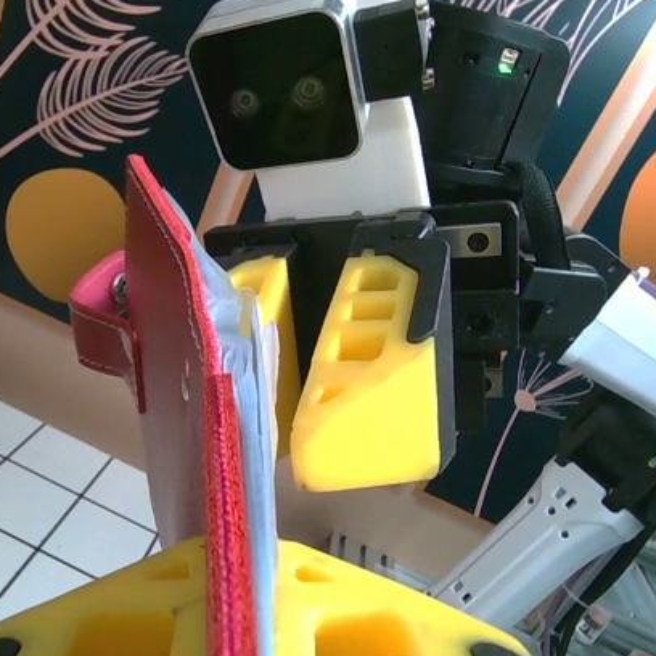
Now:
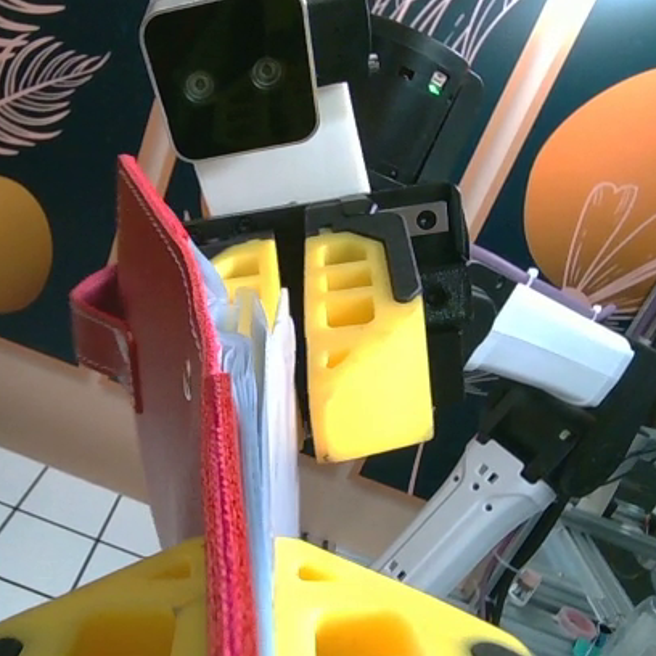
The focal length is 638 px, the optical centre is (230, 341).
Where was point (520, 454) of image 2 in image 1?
[602, 479]
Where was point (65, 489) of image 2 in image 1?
[128, 481]
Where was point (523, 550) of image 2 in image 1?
[595, 585]
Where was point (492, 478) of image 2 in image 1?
[570, 503]
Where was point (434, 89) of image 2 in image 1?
moved
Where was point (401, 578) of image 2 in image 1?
[469, 600]
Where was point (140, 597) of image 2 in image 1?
on the gripper
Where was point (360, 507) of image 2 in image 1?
[423, 524]
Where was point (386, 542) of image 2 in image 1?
[450, 564]
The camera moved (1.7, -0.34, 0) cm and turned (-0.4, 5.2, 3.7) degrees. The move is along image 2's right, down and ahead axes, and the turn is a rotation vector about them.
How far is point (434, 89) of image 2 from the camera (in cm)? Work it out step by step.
Same point in image 1: it moved, so can't triangulate
Depth ≈ 24.2 cm
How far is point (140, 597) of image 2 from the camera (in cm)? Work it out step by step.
Same point in image 1: it moves with the camera, so can't triangulate
Depth ≈ 7.4 cm
